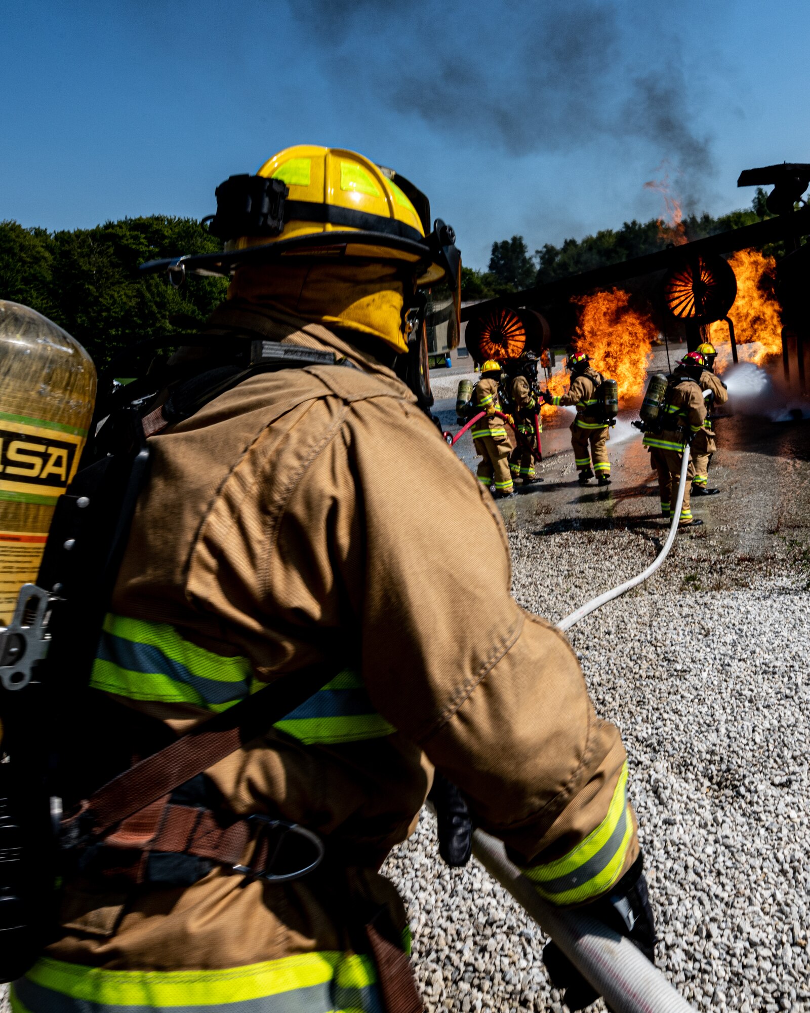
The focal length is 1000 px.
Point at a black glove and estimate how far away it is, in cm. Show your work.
Position in the image: (451, 821)
Endpoints: (437, 771), (460, 865)
Size in the image = √((460 - 437)² + (865 - 771)²) = 97 px
Physical size ≈ 12.2 cm
Distance from the camera = focal length × physical size / size in the image = 1000 × 12.2 / 97 = 125.8 cm
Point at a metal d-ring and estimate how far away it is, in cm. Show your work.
Position in the image: (281, 838)
Endpoints: (232, 866), (321, 840)
Size in the image = √((321 - 232)² + (866 - 840)²) = 93 px
Physical size ≈ 9.2 cm
Distance from the camera = focal length × physical size / size in the image = 1000 × 9.2 / 93 = 98.9 cm
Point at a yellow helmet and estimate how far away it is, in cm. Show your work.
Position in the image: (336, 233)
Endpoints: (217, 193), (460, 269)
Size in the image = √((460 - 217)² + (269 - 193)²) = 255 px
Physical size ≈ 31.6 cm
Distance from the camera = focal length × physical size / size in the image = 1000 × 31.6 / 255 = 123.9 cm
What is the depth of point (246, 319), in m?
1.204
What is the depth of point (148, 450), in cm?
101.5
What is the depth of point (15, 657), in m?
0.958
